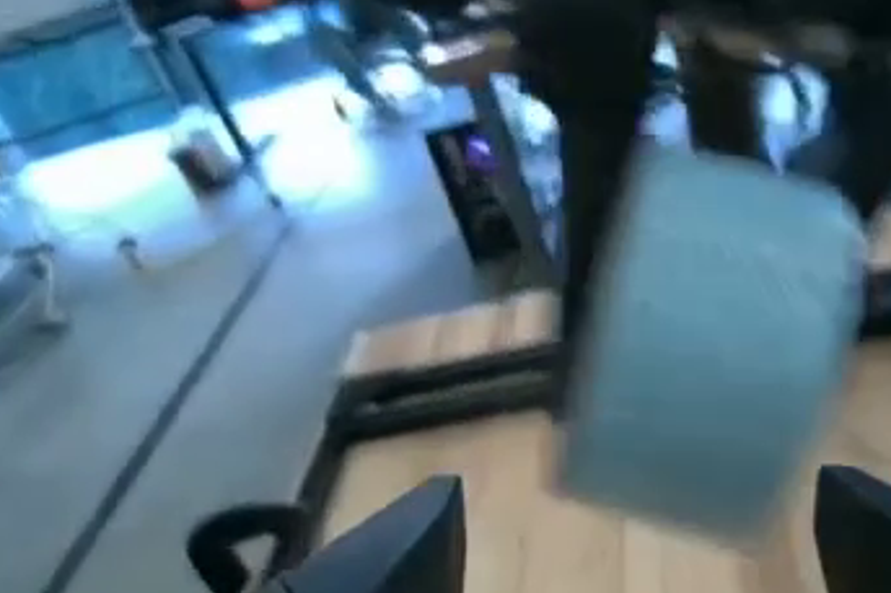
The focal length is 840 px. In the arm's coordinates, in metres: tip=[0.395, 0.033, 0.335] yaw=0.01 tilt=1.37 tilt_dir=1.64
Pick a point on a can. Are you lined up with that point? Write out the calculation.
Can: pixel (708, 340)
Spot straight below the gripper: below the picture
Error right in the picture ≈ 0.014 m
Error up in the picture ≈ 0.016 m
Picture right, in the arm's axes = (cos(yaw), sin(yaw)) = (cos(0.01), sin(0.01)) = (1.000, 0.010)
Picture up, in the arm's axes = (-sin(yaw), cos(yaw)) = (-0.010, 1.000)
Move = error right × picture right + error up × picture up = 0.014 × (1.000, 0.010) + 0.016 × (-0.010, 1.000) = (0.014, 0.016) m
New position = tip + move = (0.395, 0.033) + (0.014, 0.016) = (0.409, 0.049) m
Length of the move = √(0.014² + 0.016²) = 0.021 m
Lined up (within 0.02 m)? 0.021 ≥ 0.02, so no
